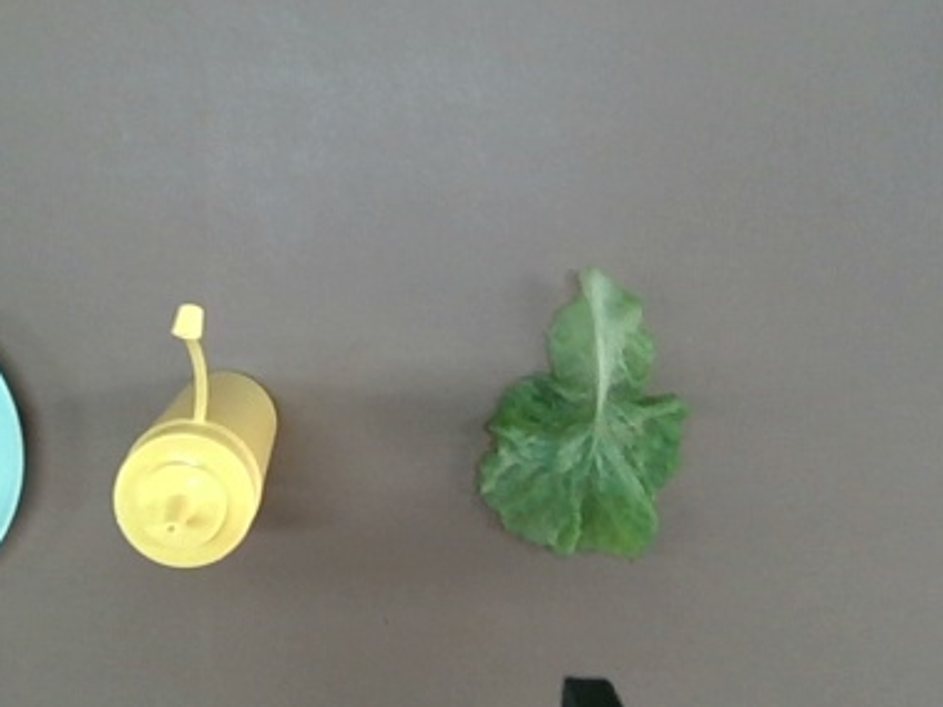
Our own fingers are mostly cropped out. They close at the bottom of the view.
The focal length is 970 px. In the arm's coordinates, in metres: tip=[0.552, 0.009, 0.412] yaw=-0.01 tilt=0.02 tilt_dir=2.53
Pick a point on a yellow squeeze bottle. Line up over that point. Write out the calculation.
Yellow squeeze bottle: at (187, 489)
Where the gripper would land: (340, 378)
Error right in the image ≈ -0.062 m
Error up in the image ≈ -0.026 m
Image right, in the arm's axes = (cos(yaw), sin(yaw)) = (cos(-0.01), sin(-0.01)) = (1.000, -0.010)
Image up, in the arm's axes = (-sin(yaw), cos(yaw)) = (0.010, 1.000)
Move = error right * image right + error up * image up = -0.062 * (1.000, -0.010) + (-0.026) * (0.010, 1.000) = (-0.062, -0.025) m
Target = tip + move = (0.552, 0.009) + (-0.062, -0.025) = (0.490, -0.016) m
Distance to move = sqrt((-0.062)^2 + (-0.025)^2) = 0.067 m
Lined up before the move (within 0.02 m)? 0.067 >= 0.02, so no
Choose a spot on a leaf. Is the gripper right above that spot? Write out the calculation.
Leaf: at (576, 469)
Where the gripper would land: (340, 378)
Error right in the image ≈ 0.140 m
Error up in the image ≈ -0.054 m
Image right, in the arm's axes = (cos(yaw), sin(yaw)) = (cos(-0.01), sin(-0.01)) = (1.000, -0.010)
Image up, in the arm's axes = (-sin(yaw), cos(yaw)) = (0.010, 1.000)
Move = error right * image right + error up * image up = 0.140 * (1.000, -0.010) + (-0.054) * (0.010, 1.000) = (0.139, -0.055) m
Target = tip + move = (0.552, 0.009) + (0.139, -0.055) = (0.691, -0.046) m
Distance to move = sqrt(0.139^2 + (-0.055)^2) = 0.149 m
Lined up (within 0.02 m)? 0.149 >= 0.02, so no
